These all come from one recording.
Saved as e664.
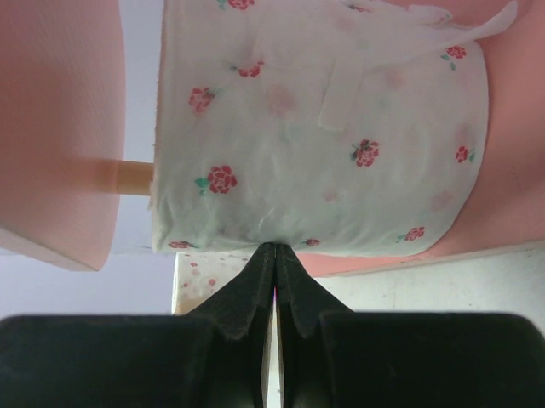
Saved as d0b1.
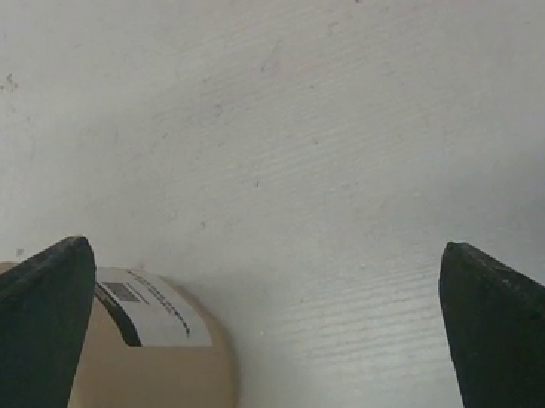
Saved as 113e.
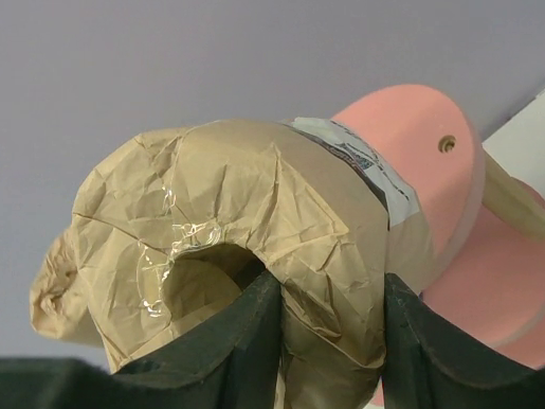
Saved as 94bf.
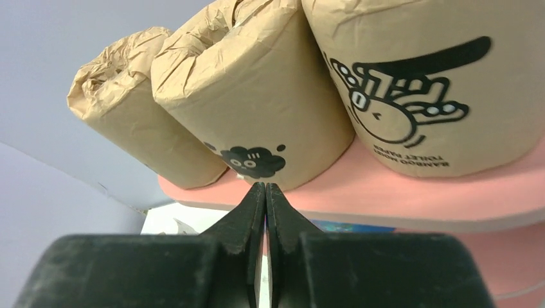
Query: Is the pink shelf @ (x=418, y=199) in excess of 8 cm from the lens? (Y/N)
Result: Y
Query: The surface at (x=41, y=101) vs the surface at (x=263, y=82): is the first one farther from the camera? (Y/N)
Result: Y
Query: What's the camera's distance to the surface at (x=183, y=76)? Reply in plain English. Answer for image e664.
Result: Looks like 10.8 cm.
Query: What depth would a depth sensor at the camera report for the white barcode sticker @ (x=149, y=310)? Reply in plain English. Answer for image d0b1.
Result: About 27.5 cm.
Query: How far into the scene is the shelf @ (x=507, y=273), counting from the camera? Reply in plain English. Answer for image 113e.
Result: Around 39.1 cm.
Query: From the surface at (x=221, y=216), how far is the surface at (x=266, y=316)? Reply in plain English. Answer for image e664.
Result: I get 5.2 cm.
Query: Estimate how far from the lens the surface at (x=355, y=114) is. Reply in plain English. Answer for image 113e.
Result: Looks like 38.1 cm.
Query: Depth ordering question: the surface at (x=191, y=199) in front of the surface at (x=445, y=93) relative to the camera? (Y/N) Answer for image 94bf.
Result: N
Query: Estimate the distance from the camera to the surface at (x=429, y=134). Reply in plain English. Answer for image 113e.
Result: That's 31.0 cm.
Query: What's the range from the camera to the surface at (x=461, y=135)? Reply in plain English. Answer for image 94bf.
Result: It's 12.4 cm away.
